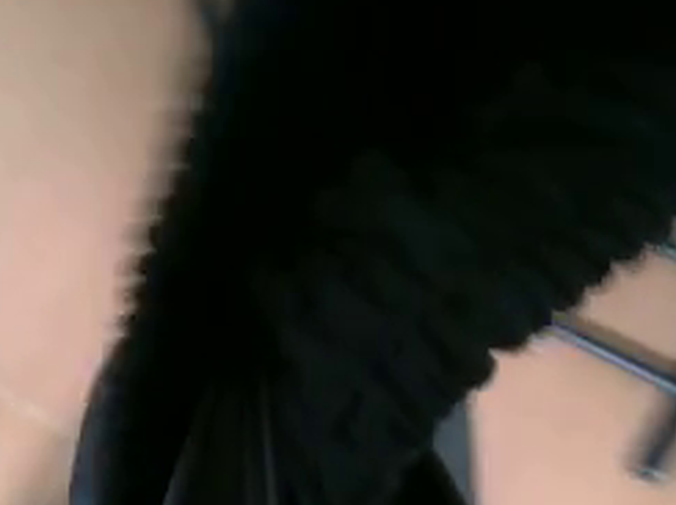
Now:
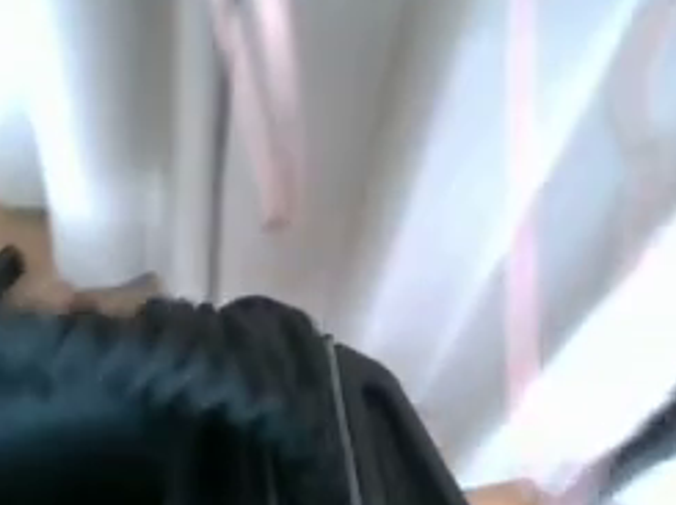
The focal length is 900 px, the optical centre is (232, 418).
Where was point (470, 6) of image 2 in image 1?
out of view
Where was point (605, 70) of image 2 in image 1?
out of view
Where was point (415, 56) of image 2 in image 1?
out of view
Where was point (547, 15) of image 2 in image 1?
out of view
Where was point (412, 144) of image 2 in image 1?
out of view
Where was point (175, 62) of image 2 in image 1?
out of view
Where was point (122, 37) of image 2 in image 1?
out of view
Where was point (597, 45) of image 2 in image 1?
out of view
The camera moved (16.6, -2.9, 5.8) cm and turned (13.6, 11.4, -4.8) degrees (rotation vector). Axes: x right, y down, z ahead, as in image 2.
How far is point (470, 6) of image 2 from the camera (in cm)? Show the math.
Same point in image 1: out of view, so can't triangulate
Depth: about 64.3 cm
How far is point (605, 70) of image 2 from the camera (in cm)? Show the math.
Same point in image 1: out of view, so can't triangulate
Depth: about 67.9 cm
